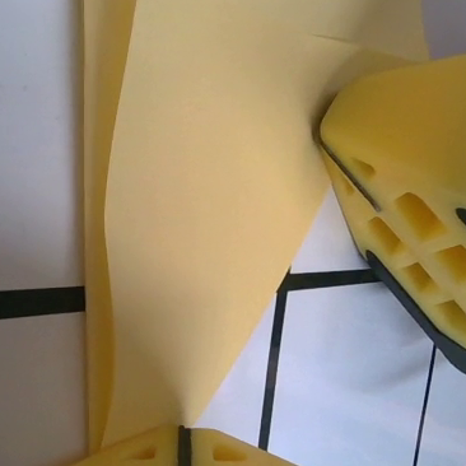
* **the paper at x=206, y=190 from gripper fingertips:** 4.9 centimeters
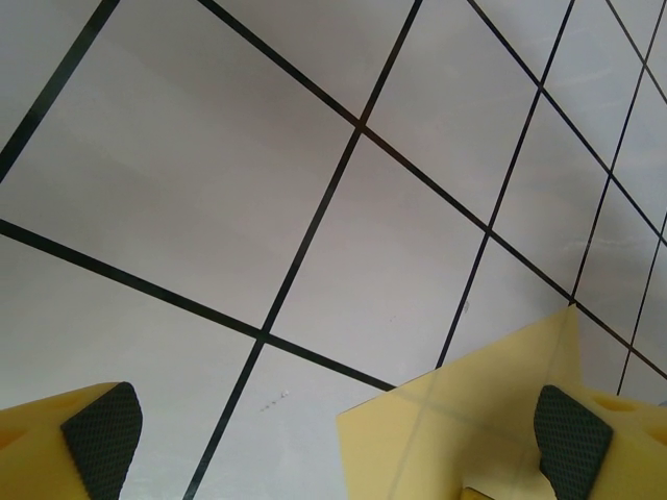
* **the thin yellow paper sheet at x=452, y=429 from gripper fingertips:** 15.8 centimeters
